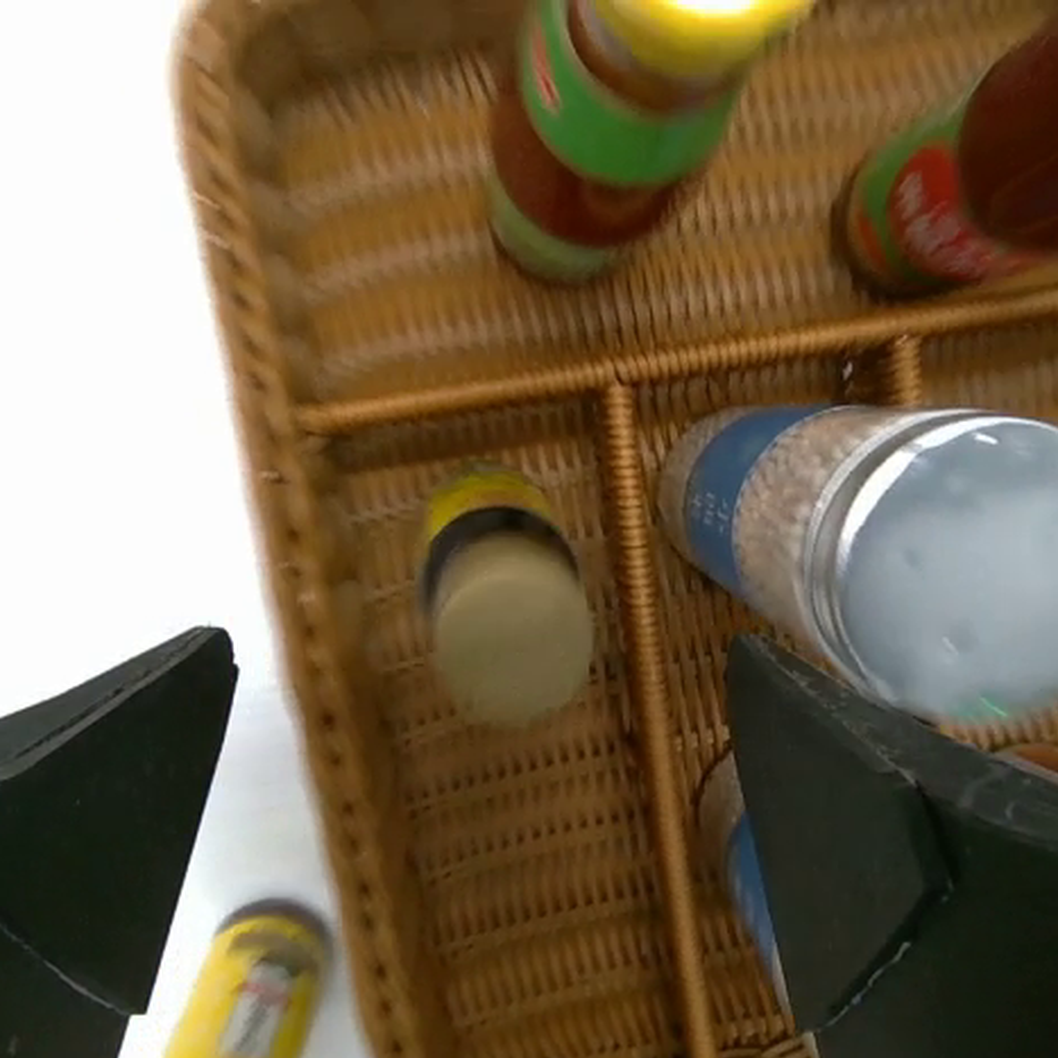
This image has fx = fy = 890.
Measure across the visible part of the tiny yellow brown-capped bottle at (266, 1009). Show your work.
Actual size ~ 3.8 cm
Edges: (196, 983), (308, 1025)
Size in the image = sqrt((308 - 196)**2 + (1025 - 983)**2) = 120 px
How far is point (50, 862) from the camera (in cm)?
9.3
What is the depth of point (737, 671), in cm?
14.3
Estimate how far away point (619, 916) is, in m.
0.33
